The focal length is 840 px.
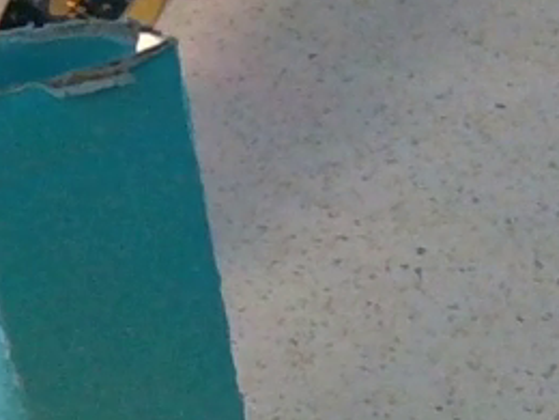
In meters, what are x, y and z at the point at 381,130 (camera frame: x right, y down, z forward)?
(0.045, -0.036, 0.398)

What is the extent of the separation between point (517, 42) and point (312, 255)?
0.13 m

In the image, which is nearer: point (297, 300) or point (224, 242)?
point (297, 300)

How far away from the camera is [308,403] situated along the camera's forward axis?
1.161 ft

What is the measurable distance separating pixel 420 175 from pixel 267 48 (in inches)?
5.25

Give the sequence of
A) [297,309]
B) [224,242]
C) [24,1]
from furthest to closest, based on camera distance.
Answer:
[24,1], [224,242], [297,309]

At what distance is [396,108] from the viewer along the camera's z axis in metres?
0.40

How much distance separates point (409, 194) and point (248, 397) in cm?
11.2

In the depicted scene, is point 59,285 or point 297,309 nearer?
point 59,285

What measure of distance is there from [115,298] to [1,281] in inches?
0.50

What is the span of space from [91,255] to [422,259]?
0.944ft

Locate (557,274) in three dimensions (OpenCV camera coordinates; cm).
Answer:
(10.0, 2.4, 32.4)

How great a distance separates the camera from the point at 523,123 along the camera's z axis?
1.181 feet

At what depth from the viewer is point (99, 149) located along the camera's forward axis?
0.08 meters

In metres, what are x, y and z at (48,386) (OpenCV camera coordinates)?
(-0.022, 0.017, 0.077)

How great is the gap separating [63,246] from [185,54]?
17.15 inches

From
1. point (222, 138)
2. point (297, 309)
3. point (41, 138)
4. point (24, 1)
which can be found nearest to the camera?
point (41, 138)

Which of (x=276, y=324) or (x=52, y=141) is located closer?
(x=52, y=141)

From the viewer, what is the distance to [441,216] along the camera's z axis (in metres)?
0.36

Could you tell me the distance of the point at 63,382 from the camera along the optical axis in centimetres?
7.9

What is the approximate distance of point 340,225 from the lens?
0.39 metres

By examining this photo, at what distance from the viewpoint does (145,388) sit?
86 millimetres

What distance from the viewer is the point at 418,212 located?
368 mm
